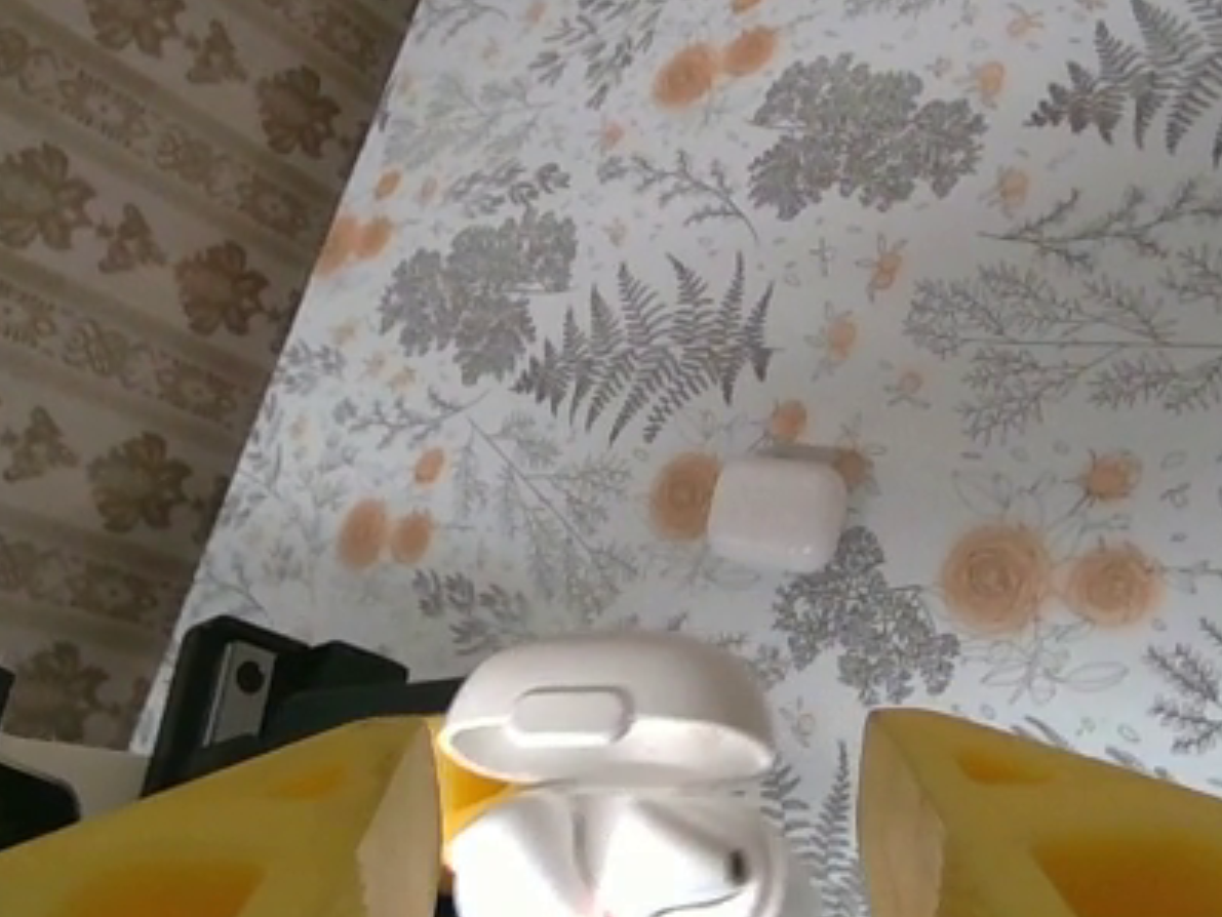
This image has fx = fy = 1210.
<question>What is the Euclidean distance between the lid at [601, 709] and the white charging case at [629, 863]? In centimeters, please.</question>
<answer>1.8 centimeters</answer>
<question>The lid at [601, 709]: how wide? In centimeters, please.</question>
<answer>1.8 centimeters</answer>
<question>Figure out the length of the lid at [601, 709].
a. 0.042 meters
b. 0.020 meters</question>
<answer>a</answer>
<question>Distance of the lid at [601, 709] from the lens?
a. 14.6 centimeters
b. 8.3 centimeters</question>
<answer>a</answer>
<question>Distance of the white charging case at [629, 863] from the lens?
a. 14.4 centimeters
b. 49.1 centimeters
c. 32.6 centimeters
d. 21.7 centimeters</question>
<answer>a</answer>
